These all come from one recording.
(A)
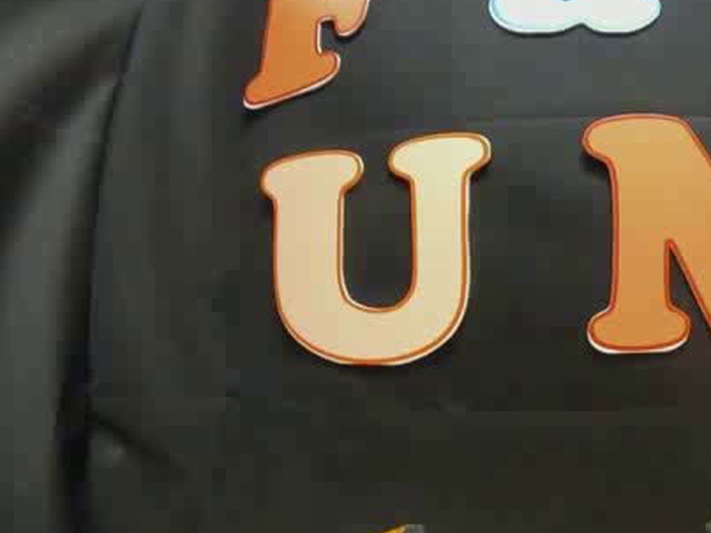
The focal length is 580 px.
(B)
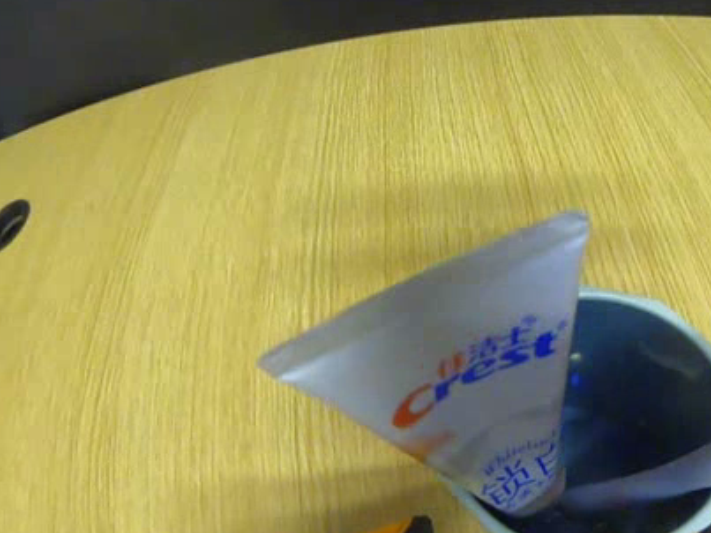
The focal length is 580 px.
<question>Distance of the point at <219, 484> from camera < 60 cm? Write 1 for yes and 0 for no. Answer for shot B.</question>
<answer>1</answer>
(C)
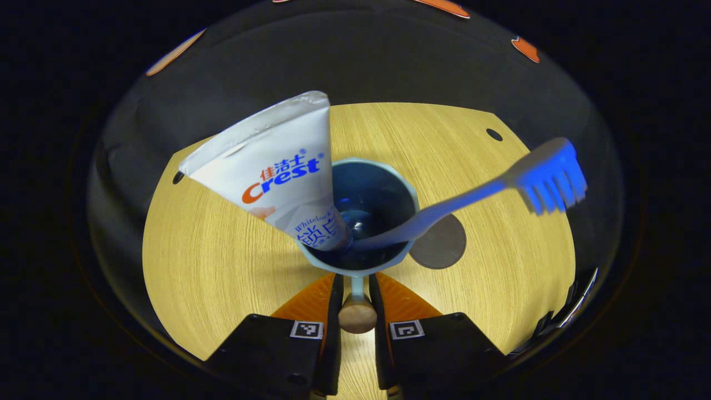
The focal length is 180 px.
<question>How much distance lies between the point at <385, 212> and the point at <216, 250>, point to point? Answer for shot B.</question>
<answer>Approximately 11.7 cm</answer>
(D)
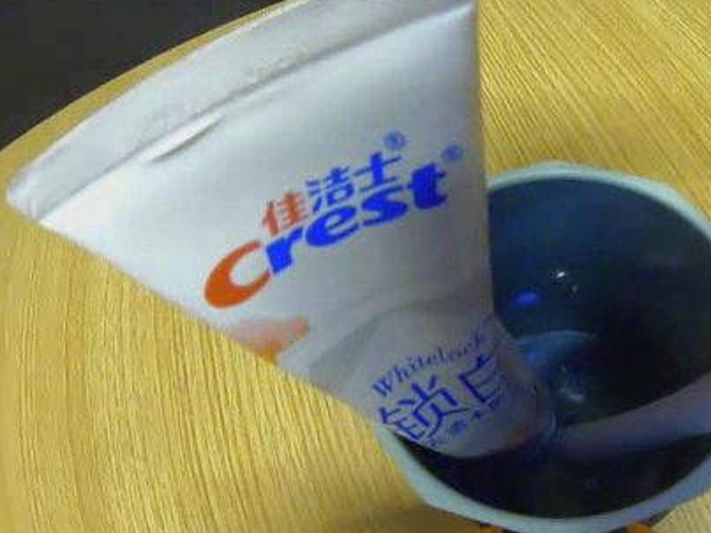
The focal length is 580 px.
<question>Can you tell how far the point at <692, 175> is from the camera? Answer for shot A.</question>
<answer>Approximately 55.6 cm</answer>
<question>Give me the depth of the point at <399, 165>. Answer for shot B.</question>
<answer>Approximately 37.0 cm</answer>
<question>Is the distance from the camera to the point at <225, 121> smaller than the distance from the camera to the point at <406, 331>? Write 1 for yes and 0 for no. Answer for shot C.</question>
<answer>0</answer>
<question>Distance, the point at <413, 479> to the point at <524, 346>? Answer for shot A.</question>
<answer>Approximately 24.2 cm</answer>
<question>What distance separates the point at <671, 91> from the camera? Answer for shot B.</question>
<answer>Approximately 35.1 cm</answer>
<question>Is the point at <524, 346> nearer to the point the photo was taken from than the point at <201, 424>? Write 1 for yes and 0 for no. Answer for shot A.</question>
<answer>1</answer>
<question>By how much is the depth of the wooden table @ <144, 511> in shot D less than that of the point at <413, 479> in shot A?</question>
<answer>39.9 cm</answer>
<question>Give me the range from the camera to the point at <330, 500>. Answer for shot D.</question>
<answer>Approximately 22.9 cm</answer>
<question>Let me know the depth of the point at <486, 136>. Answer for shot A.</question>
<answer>Approximately 66.2 cm</answer>
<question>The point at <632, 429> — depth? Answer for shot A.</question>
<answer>Approximately 56.6 cm</answer>
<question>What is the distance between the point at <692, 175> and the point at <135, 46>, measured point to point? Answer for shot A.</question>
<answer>Approximately 86.1 cm</answer>
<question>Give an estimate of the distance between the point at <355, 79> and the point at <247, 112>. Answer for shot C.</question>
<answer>Approximately 21.5 cm</answer>
